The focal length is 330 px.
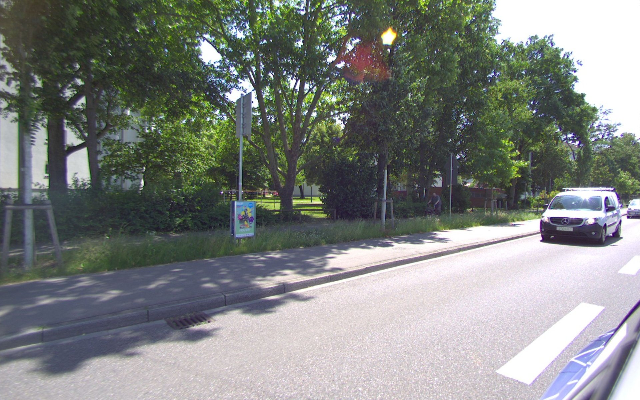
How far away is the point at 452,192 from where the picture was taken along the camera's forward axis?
26.6m

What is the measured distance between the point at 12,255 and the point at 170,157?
21889 mm

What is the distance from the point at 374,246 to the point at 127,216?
746 cm

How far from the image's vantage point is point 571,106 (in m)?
28.6

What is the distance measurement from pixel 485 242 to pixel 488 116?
15.5 meters

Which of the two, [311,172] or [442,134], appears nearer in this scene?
[442,134]

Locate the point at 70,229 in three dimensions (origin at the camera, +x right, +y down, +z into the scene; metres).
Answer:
(-6.76, 0.87, 9.11)

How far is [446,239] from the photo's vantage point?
1049 cm

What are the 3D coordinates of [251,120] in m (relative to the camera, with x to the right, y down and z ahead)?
(-1.57, -1.80, 8.14)

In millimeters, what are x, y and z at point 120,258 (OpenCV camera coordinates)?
(-3680, 1125, 6229)

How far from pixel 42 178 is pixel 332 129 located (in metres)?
28.8

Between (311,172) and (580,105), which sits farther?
(311,172)

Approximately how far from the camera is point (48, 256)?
21.5 feet

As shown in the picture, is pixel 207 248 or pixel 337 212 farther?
pixel 337 212

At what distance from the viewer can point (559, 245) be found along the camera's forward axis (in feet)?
34.4

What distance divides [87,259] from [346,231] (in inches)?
259

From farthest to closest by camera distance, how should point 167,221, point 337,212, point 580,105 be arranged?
1. point 580,105
2. point 337,212
3. point 167,221

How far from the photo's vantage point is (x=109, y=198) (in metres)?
11.0

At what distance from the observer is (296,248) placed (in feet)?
27.7

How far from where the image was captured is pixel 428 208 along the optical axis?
1931 cm

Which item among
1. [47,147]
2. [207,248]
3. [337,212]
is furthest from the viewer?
[47,147]

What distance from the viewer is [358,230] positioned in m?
10.5

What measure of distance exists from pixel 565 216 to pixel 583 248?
1.71 metres
